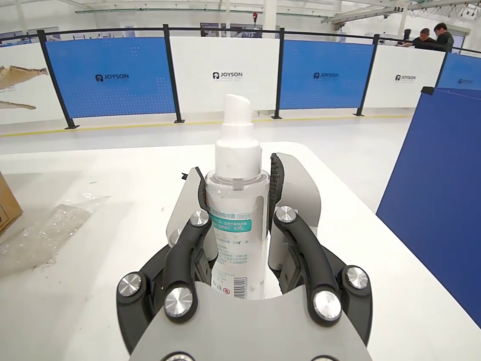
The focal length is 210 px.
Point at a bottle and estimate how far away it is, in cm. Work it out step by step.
Pixel: (236, 187)
Opposite edges: (206, 195), (267, 198)
Size in the image = √((267 - 206)² + (198 - 195)²) = 61 px
Physical size ≈ 3.2 cm
Distance from the camera = focal length · physical size / size in the image = 210 · 3.2 / 61 = 11.0 cm
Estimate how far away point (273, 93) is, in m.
2.926
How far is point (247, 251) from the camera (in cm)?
11.3
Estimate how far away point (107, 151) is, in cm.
44.7
